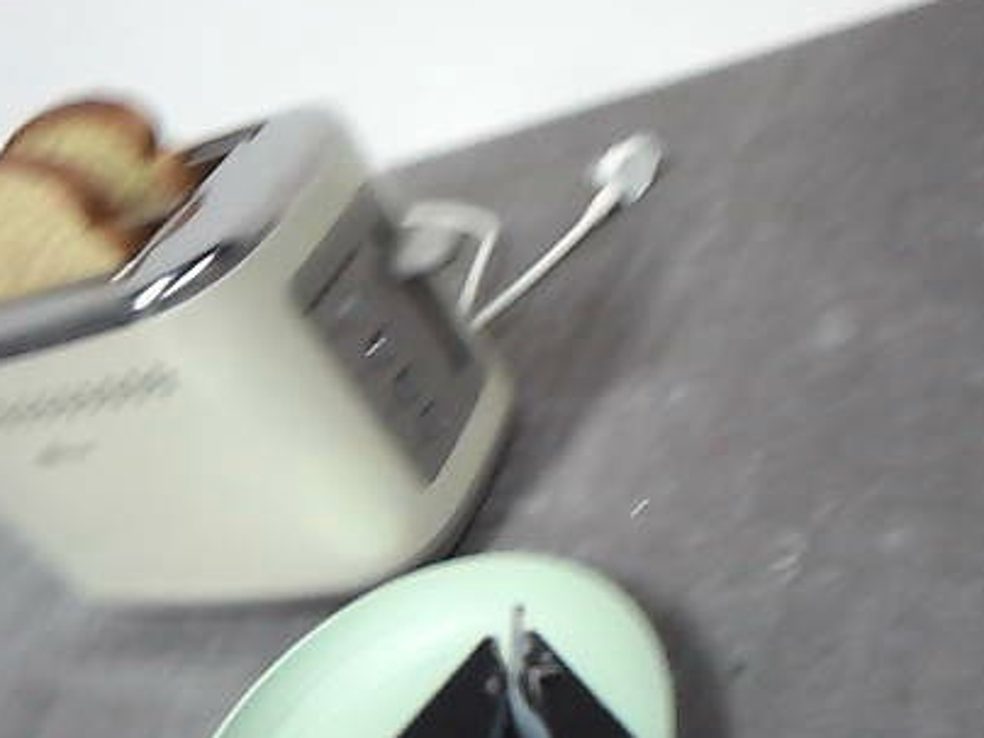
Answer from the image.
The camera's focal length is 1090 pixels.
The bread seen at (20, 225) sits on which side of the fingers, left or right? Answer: Left
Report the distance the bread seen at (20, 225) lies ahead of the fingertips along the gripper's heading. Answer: 34.0 centimeters
